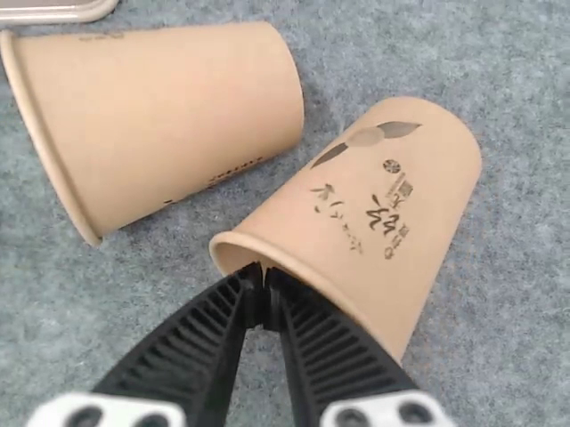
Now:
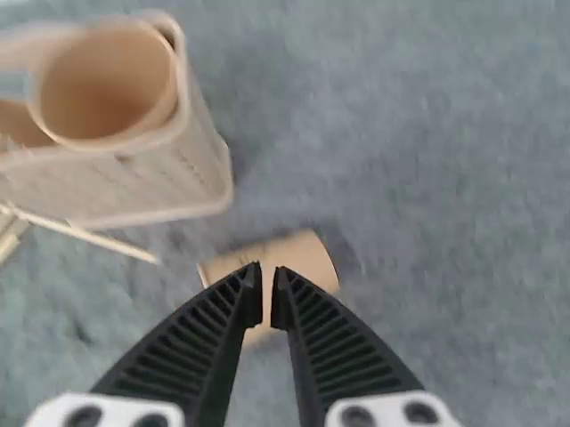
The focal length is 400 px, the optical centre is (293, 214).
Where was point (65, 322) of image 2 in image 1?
out of view
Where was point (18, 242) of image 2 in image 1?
out of view
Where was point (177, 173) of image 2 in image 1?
out of view
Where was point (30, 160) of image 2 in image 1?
out of view
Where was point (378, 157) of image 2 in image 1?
out of view
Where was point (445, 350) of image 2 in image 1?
[471, 263]
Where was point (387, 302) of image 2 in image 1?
hidden
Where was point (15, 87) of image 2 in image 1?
out of view
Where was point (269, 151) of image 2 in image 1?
out of view
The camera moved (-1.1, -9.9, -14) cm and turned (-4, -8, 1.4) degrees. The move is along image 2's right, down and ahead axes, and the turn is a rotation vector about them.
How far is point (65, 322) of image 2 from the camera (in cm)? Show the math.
In image 1: out of view, so can't triangulate
Estimated depth ~ 32.6 cm
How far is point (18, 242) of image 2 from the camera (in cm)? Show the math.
In image 1: out of view, so can't triangulate
Estimated depth ~ 34.4 cm
